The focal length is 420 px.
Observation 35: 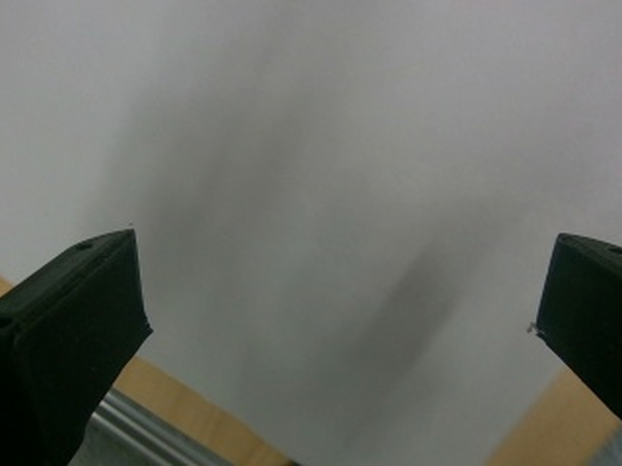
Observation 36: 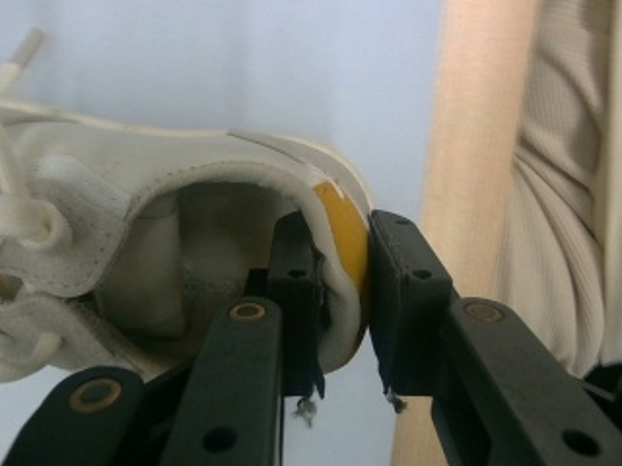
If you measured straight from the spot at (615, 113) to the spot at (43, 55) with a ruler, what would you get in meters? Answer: 0.247 m
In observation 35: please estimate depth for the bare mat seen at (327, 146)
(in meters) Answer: 0.136 m
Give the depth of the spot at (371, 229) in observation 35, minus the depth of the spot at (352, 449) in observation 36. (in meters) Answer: -0.054 m
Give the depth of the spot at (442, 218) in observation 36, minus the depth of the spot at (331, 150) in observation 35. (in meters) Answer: 0.050 m
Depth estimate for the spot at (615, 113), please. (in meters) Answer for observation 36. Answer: 0.203 m
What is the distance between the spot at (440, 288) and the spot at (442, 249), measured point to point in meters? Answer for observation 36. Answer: 0.117 m
